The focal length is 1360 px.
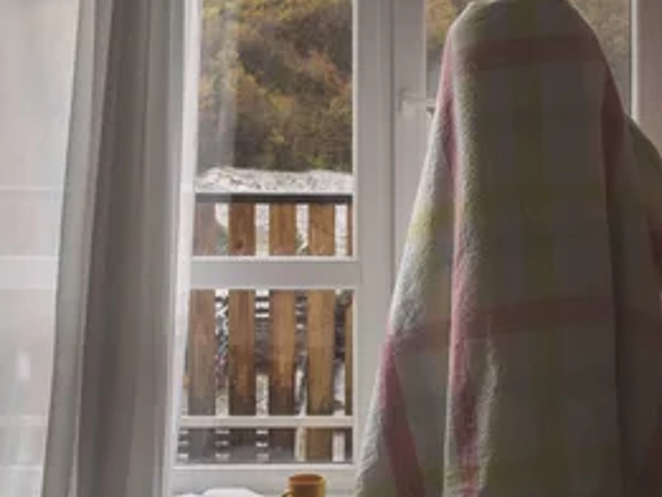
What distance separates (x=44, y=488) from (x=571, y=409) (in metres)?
1.00

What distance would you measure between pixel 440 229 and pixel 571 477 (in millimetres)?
523

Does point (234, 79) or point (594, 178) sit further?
point (234, 79)

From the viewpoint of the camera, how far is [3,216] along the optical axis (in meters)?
2.69

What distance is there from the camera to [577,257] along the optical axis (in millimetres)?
2434

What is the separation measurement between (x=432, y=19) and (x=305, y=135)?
0.38 metres

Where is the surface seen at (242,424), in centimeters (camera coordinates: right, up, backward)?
(-19, -38, -300)

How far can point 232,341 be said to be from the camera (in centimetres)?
299

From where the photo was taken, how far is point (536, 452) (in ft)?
7.85

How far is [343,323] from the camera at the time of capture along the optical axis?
3020 millimetres

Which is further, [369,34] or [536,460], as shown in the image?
[369,34]

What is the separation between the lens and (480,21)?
8.26 ft

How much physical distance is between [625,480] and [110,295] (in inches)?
40.5

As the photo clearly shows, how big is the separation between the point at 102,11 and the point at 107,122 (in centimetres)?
21

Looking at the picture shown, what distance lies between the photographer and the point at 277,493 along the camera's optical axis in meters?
3.04

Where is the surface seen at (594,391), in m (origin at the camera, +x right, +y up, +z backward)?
(0.47, -0.25, -2.41)

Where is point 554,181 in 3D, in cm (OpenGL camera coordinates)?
(40, 12, -244)

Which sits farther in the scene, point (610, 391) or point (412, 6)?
point (412, 6)

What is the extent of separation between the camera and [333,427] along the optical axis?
3030mm

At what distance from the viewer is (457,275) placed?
250 centimetres

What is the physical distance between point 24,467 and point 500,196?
3.47ft
